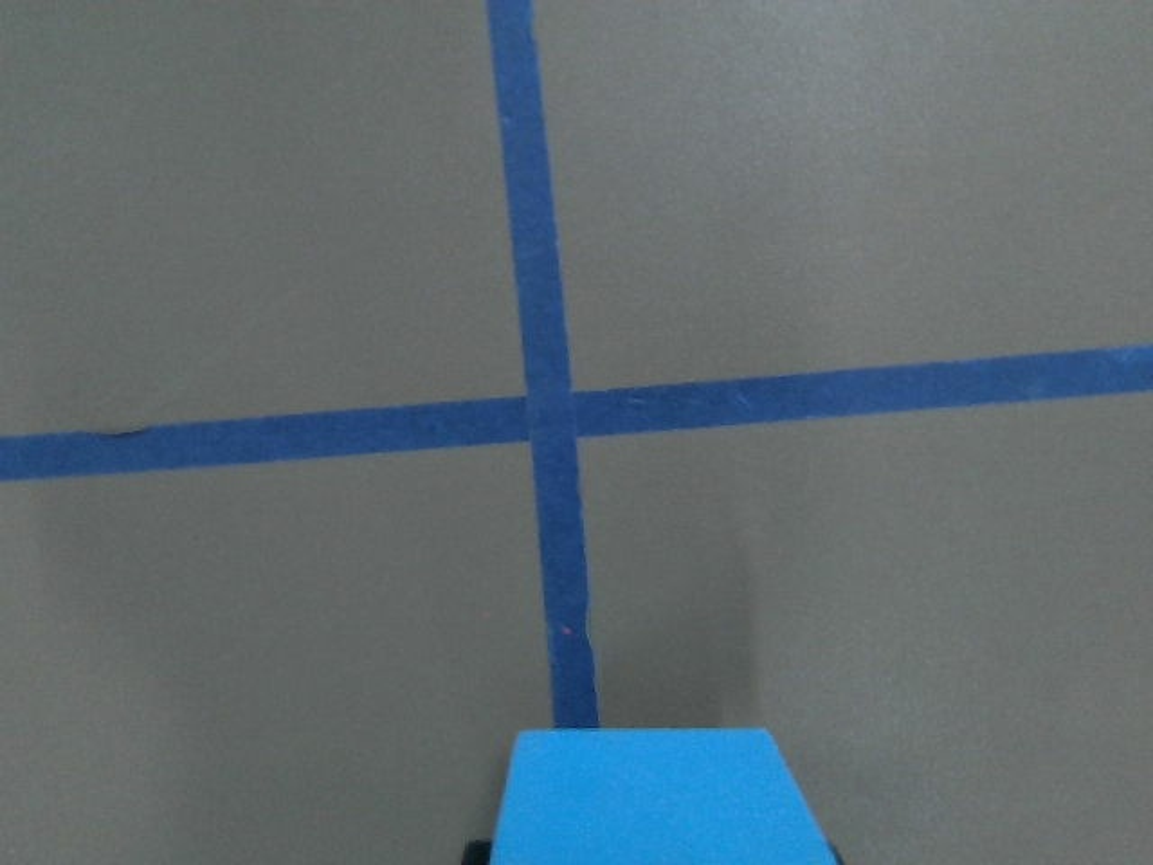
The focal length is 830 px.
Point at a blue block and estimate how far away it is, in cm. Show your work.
Location: (595, 797)
Opposite edges: (505, 797), (802, 797)
Size in pixels = 802 − 505 = 297 px
Actual size ≈ 4.8 cm
Distance = focal length × actual size / size in pixels = 830 × 4.8 / 297 = 13.4 cm
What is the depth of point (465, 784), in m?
0.18
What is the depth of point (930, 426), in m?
0.18
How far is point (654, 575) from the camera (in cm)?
18.3
